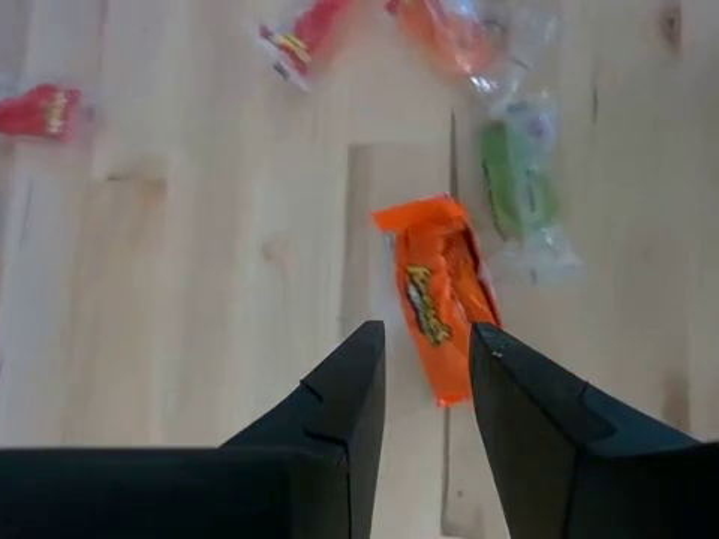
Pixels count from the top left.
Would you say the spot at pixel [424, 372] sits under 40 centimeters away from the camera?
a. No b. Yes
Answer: b
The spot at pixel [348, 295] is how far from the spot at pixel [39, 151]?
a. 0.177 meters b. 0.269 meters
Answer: a
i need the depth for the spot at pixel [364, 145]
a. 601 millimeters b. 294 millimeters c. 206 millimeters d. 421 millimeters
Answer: c
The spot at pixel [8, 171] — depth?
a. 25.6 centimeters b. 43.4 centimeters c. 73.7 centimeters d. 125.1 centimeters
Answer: a
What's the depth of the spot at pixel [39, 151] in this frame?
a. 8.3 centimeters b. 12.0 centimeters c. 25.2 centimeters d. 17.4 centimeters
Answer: c
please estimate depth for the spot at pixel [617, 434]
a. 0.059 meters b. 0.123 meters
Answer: a
